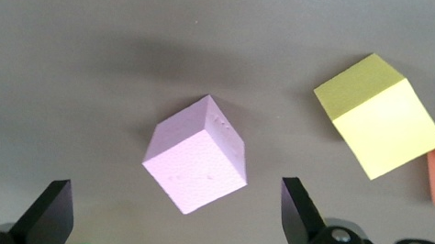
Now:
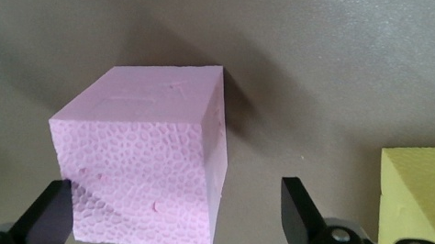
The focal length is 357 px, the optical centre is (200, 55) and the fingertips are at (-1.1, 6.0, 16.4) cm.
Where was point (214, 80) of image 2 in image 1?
[207, 105]
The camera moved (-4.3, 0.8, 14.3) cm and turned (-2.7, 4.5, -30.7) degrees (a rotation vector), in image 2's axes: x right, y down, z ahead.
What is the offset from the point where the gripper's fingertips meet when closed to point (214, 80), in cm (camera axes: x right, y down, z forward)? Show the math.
In image 1: (207, 105)
Lens distortion: small
With the camera's turn undone = (207, 105) rotated by (2.7, -4.5, 30.7) degrees = (158, 78)
Shift in x = 158 - 214 = -56 px
Pixels from centre = 158 - 200 = -42 px
Depth = (focal length * move right - pixels from centre * move ahead) / shift = (357 * (-4.3) - (-42) * 14.3) / (-56) = (-1535.1 - (-600.6)) / (-56) = -934.5 / (-56) = 16.7 cm
Right of the camera = (x - centre x) * depth / focal length = (214 - 200) * 16.7 / 357 = 0.7 cm
Down from the camera = (y - centre y) * depth / focal length = (80 - 55) * 16.7 / 357 = 1.2 cm
From the fingertips = (right, down, depth) - fingertips = (0.7, 1.2, 16.7) - (-1.1, 6.0, 16.4) = (1.8, -4.8, 0.3) cm
Is that point where the fingertips would close? no
